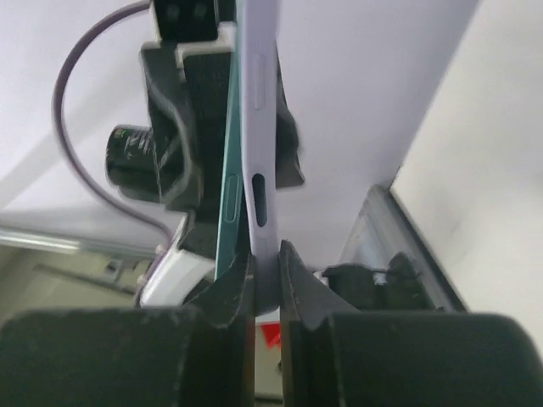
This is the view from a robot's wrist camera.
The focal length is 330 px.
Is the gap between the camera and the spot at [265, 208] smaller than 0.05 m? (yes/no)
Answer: no
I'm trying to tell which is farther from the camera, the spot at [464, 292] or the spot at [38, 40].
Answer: the spot at [38, 40]
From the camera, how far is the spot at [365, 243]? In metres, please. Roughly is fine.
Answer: 0.74 m
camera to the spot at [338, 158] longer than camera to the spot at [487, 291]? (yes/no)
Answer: yes
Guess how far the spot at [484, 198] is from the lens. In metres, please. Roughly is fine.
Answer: 0.41 m
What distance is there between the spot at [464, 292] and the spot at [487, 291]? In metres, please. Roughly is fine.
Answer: 0.04 m
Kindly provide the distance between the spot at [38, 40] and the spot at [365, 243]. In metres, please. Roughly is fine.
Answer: 0.73 m
